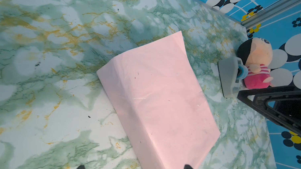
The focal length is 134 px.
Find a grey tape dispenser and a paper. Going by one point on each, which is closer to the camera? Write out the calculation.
Grey tape dispenser: at (229, 77), depth ≈ 41.9 cm
Paper: at (158, 112), depth ≈ 20.1 cm
Compare the depths: 20.1 < 41.9
Answer: paper
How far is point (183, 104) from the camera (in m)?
0.228
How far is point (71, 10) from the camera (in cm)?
24.1
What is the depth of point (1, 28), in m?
0.189
